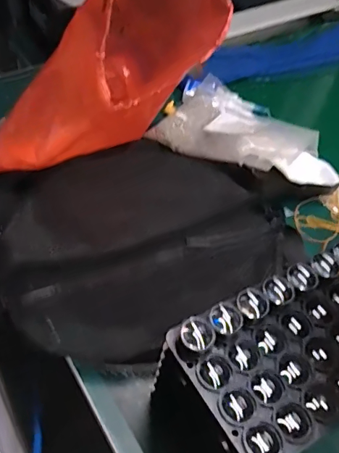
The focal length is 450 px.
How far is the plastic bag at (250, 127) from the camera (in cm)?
57.0
